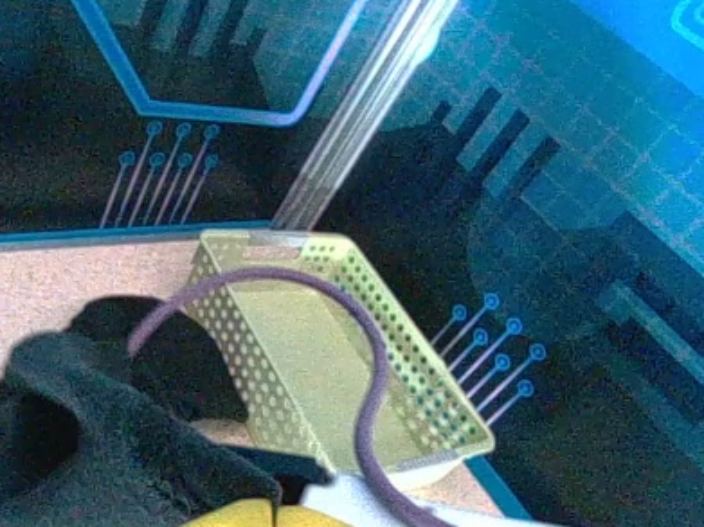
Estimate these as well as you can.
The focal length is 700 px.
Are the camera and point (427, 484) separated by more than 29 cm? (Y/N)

Y

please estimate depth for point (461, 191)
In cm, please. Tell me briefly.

Roughly 80.3 cm from the viewpoint.

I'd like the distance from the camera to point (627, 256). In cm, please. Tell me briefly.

About 69.4 cm.

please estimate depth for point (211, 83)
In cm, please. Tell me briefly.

About 70.9 cm.

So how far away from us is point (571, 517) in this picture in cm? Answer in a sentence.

That's 74.4 cm.

